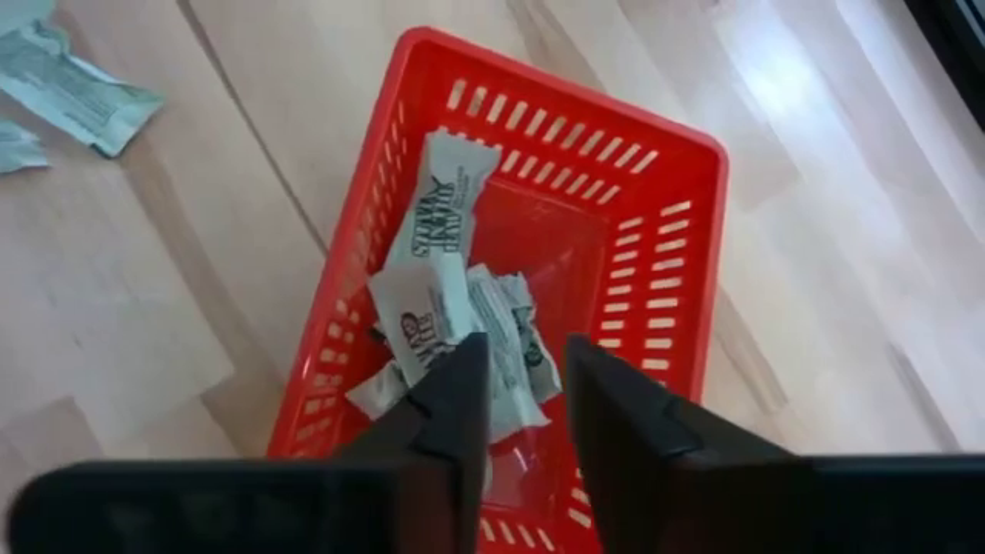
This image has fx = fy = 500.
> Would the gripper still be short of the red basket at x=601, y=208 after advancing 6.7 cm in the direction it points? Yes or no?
yes
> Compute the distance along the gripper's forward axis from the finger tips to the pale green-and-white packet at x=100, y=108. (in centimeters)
7.6
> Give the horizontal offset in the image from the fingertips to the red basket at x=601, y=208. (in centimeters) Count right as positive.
+3.3
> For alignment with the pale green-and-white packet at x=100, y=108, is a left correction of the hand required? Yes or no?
yes
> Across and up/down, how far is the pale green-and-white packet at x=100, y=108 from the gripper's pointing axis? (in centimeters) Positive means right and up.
-13.9, +5.0
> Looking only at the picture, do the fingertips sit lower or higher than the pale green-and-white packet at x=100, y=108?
lower
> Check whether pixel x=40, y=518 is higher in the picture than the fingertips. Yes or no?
no
